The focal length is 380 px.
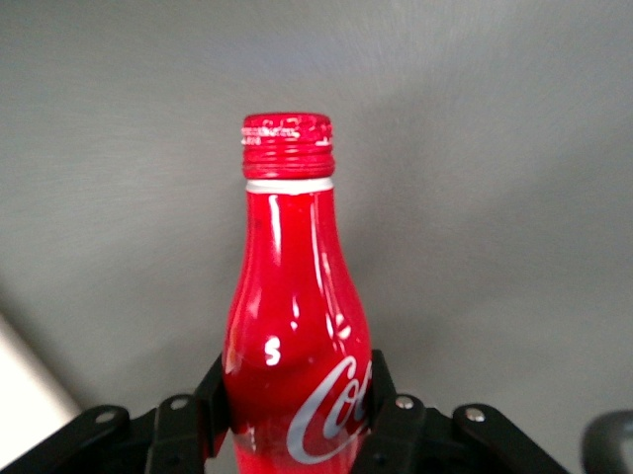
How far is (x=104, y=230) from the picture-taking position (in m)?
0.192

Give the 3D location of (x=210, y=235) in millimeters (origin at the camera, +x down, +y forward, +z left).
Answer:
(-1, 192, 56)

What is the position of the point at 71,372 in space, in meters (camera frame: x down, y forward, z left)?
(0.075, 0.210, 0.139)

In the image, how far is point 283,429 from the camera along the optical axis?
0.119 m

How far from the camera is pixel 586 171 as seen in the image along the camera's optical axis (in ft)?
0.603

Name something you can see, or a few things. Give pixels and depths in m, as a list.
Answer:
- bottle (295, 327): 0.114 m

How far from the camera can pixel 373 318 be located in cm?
20.2

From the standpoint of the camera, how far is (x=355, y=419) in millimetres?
127

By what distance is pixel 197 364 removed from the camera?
20.9cm

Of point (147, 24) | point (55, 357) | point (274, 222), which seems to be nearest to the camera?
point (274, 222)

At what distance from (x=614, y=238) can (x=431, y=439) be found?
0.536 feet

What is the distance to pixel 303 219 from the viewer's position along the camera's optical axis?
0.374ft

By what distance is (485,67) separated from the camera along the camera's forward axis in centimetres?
16.9

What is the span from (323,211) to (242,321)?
0.042 metres

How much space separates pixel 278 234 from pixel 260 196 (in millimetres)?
13

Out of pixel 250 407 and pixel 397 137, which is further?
pixel 397 137

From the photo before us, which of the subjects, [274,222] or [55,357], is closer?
[274,222]

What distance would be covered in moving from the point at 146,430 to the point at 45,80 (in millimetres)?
165
